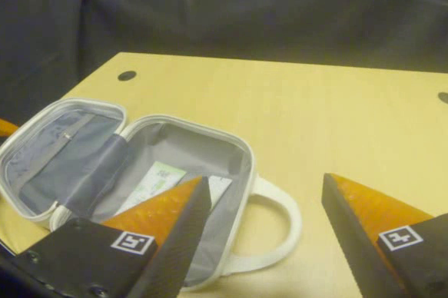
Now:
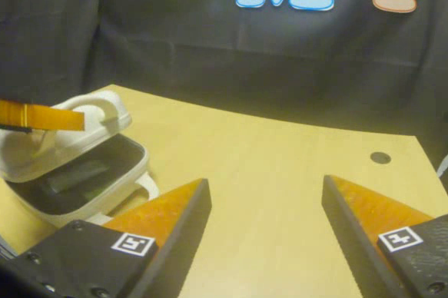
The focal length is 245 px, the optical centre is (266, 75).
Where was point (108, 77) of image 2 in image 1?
[110, 45]
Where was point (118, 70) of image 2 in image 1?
[120, 34]
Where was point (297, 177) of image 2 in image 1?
[396, 125]
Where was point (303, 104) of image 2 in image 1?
[351, 47]
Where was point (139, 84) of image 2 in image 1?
[151, 45]
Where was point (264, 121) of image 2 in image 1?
[326, 69]
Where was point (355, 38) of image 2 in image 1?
out of view
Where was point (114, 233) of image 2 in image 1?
on the gripper
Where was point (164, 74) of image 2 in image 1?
[182, 31]
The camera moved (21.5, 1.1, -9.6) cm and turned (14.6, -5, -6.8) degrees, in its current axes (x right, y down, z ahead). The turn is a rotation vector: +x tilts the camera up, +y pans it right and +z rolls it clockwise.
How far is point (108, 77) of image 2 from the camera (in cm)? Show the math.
Match in image 1: (110, 45)
Lens distortion: too large to triangulate
Depth: about 108.6 cm
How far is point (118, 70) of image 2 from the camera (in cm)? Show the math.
Match in image 1: (120, 34)
Lens distortion: too large to triangulate
Depth: about 105.6 cm
